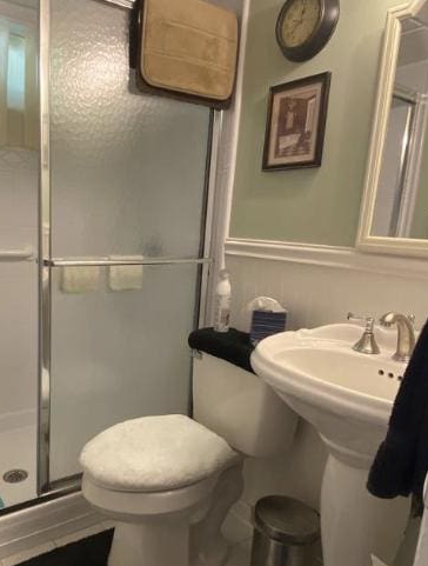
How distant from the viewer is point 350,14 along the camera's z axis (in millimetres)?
1406

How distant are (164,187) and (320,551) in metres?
1.45

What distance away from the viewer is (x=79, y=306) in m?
1.59

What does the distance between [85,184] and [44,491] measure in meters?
1.16

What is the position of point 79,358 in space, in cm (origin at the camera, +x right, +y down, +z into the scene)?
(-52, 29, 163)

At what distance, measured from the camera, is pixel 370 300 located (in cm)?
139

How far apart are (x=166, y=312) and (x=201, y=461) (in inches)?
27.5

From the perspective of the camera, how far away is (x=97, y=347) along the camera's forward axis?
167cm

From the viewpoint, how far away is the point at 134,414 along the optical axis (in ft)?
6.02

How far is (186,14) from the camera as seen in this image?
155 cm

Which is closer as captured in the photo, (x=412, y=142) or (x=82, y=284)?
(x=412, y=142)

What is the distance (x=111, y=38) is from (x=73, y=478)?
1658 mm

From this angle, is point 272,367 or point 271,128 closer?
point 272,367

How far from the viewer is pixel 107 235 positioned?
5.33 feet

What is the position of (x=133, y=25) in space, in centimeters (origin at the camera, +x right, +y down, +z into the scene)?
(-29, -91, 152)

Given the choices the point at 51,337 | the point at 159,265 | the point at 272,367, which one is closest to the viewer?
the point at 272,367

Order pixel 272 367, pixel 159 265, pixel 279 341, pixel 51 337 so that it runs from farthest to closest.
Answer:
1. pixel 159 265
2. pixel 51 337
3. pixel 279 341
4. pixel 272 367

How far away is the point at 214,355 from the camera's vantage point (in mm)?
1583

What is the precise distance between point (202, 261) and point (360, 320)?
735mm

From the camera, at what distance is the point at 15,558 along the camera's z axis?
1.47 m

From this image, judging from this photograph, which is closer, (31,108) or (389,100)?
(389,100)

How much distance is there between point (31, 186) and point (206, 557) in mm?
1846

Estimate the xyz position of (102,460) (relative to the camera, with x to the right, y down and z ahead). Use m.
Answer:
(-0.34, 0.54, 1.28)
